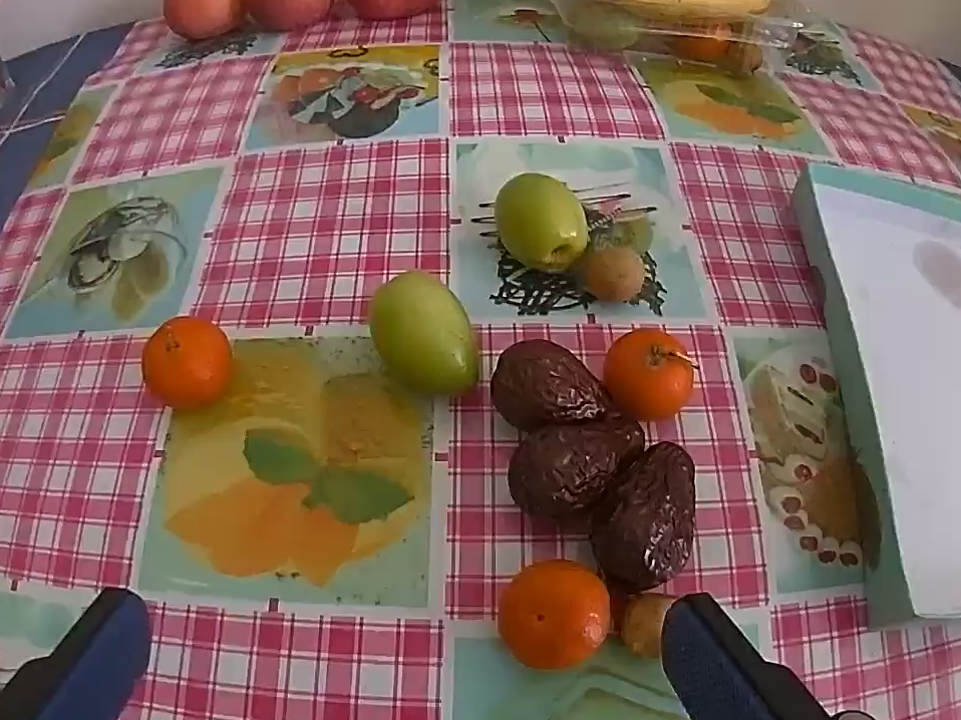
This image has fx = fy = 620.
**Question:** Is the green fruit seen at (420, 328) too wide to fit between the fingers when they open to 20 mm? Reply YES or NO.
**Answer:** YES

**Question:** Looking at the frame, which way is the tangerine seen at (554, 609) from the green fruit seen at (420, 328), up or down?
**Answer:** down

